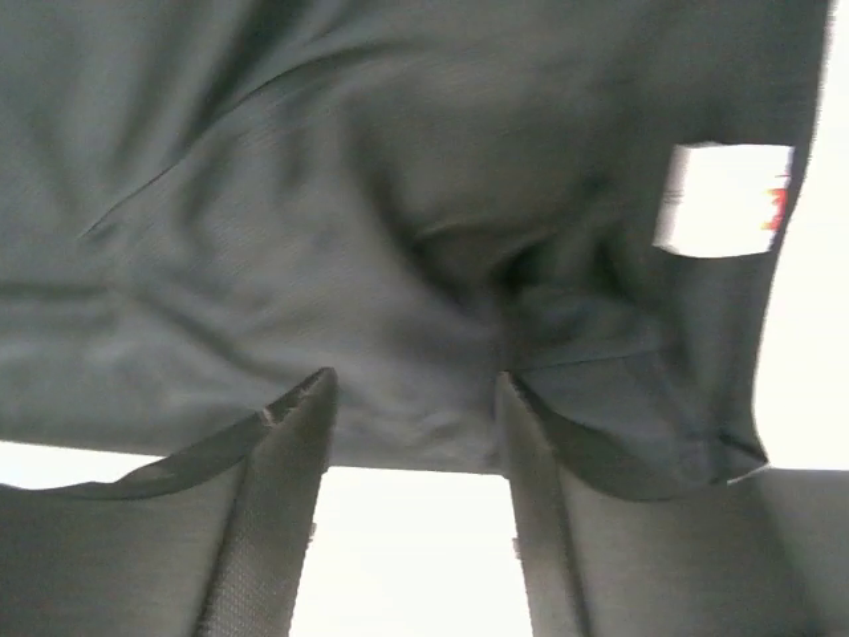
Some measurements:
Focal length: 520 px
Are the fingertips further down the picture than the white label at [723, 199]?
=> Yes.
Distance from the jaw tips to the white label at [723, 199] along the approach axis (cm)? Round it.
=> 3cm.
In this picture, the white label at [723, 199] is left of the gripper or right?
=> Right.
